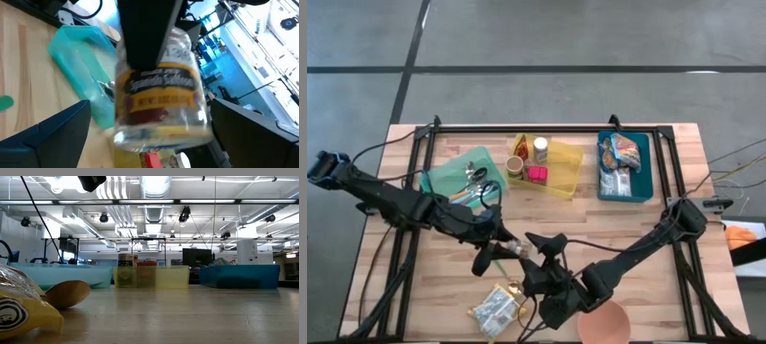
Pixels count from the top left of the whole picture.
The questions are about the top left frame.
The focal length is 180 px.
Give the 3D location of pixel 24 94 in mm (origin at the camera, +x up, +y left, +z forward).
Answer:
(-17, 214, 302)

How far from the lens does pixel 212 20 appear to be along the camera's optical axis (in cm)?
402.9

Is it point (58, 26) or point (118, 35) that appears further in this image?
point (118, 35)

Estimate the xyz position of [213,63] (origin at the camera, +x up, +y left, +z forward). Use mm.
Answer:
(471, -1425, 4213)

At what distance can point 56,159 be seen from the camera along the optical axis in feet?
0.230

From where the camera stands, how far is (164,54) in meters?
0.078

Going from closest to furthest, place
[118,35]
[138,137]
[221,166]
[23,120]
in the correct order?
[138,137] → [23,120] → [118,35] → [221,166]

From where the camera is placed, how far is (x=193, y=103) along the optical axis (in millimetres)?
76

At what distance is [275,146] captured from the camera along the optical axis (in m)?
0.072

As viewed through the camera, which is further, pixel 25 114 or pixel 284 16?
pixel 284 16

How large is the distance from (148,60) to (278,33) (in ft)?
15.305

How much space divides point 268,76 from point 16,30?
4368 millimetres

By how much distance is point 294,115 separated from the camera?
3.564m

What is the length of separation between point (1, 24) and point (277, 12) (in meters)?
4.609

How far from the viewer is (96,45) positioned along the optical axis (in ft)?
1.986

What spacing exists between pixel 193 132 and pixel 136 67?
0.112 feet

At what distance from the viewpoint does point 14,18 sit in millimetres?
364
